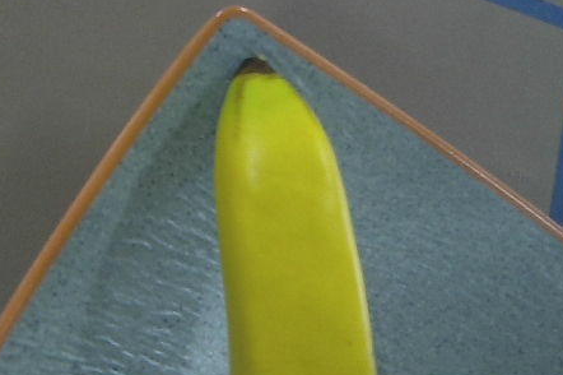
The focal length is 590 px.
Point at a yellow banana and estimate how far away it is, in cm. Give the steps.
Position in the image: (299, 339)
Opposite edges: (220, 240), (351, 233)
Size in pixels = √((351 − 220)² + (240 − 233)²) = 131 px
True size ≈ 3.5 cm
Depth = focal length × true size / size in pixels = 590 × 3.5 / 131 = 15.8 cm
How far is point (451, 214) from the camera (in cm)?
21.2
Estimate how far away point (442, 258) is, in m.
0.219
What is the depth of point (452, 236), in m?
0.216
